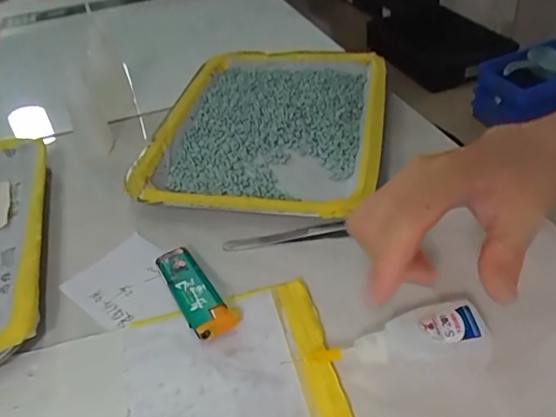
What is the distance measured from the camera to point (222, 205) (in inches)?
13.94

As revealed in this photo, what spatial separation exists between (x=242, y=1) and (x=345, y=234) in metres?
0.689

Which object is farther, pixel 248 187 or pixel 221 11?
pixel 221 11

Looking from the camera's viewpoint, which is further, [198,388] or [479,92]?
[479,92]

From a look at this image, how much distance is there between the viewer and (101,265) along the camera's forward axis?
35.0 cm

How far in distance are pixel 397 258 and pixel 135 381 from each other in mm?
155

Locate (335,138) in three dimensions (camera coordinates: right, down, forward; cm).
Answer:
(4.9, -5.9, 43.6)

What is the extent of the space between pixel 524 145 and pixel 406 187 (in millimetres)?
69

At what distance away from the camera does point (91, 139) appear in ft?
1.651

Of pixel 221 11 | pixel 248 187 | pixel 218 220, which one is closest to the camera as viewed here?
pixel 218 220

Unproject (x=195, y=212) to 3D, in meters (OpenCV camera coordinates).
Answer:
(-0.057, 0.003, 0.359)

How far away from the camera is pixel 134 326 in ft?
0.996

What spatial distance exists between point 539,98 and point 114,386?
6.831 feet

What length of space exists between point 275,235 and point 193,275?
68mm

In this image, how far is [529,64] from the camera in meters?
2.012

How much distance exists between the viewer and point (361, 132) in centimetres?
44.1

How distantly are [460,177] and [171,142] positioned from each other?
272 millimetres

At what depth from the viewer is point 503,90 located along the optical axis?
1.973 meters

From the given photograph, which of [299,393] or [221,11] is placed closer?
[299,393]

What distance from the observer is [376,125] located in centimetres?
43.2

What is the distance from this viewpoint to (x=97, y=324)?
0.309 meters

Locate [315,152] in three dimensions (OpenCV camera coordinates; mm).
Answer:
(31, -46, 428)

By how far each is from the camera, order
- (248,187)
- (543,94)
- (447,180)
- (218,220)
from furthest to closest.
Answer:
(543,94) → (248,187) → (218,220) → (447,180)
